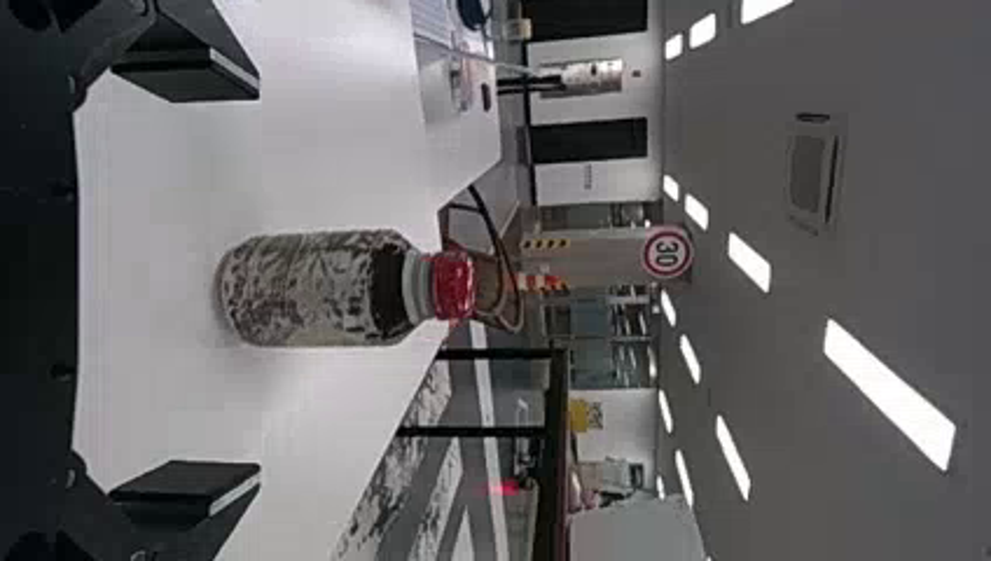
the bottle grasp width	6.0 centimeters
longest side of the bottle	13.5 centimeters
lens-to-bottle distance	25.8 centimeters
